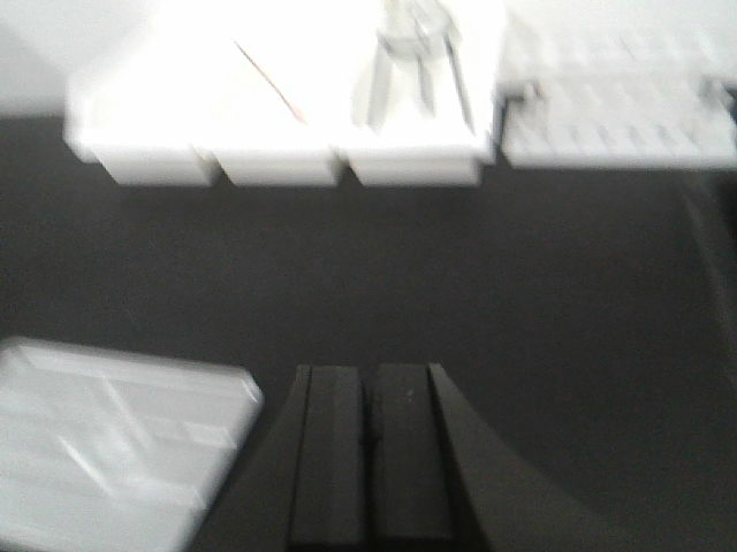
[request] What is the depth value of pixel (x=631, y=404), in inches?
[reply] Somewhere near 15.3 in.
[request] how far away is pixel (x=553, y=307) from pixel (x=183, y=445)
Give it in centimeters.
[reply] The distance is about 30.0 cm.
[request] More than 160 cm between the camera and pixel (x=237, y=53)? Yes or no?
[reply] no
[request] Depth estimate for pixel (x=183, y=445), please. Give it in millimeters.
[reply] The camera is 403 mm from pixel (x=183, y=445).
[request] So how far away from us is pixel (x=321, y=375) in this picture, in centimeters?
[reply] Roughly 10.5 cm from the viewpoint.
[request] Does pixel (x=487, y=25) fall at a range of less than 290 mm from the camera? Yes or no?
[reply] no
